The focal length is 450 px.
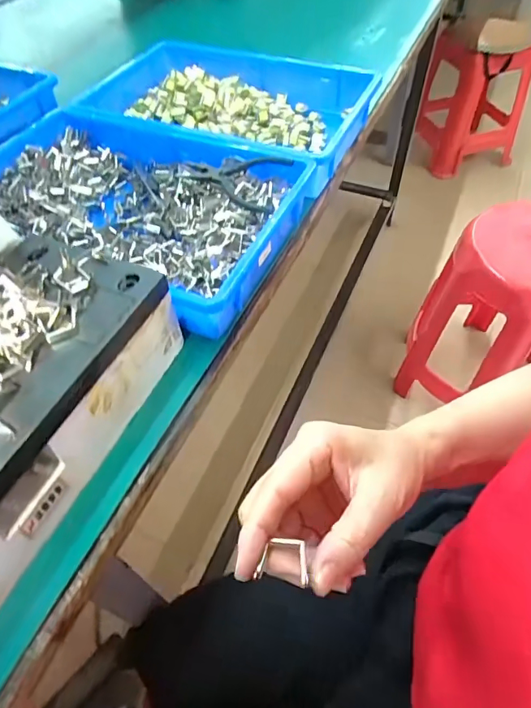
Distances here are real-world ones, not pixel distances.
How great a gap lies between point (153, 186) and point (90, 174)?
0.10 metres

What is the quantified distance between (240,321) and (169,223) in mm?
151

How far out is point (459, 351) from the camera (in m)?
1.33

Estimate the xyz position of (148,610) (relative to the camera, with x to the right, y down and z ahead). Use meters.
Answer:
(-0.134, 0.292, 0.515)

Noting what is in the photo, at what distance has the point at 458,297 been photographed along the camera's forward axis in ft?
3.10

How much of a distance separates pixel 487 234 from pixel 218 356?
0.70m

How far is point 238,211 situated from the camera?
472 millimetres

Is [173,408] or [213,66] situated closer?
[173,408]

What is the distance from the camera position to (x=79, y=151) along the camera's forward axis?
577 millimetres

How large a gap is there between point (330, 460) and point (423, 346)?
0.88 m

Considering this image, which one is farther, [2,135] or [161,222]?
[2,135]

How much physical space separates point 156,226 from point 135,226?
0.03 metres

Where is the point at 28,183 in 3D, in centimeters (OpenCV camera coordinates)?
(-26.7, -19.2, 51.0)

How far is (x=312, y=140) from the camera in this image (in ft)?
2.03

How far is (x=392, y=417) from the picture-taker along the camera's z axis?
4.033ft

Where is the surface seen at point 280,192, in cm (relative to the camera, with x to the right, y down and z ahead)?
(1.7, -17.9, 49.9)

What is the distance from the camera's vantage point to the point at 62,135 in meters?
0.58

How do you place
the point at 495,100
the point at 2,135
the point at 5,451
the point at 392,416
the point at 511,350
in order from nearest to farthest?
the point at 5,451, the point at 2,135, the point at 511,350, the point at 392,416, the point at 495,100

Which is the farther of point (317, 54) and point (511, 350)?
point (317, 54)

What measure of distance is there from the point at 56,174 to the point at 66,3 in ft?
3.22

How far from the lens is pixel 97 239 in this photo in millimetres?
471

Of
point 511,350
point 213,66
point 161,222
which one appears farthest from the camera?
point 511,350

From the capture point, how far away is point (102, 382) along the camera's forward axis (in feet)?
1.07
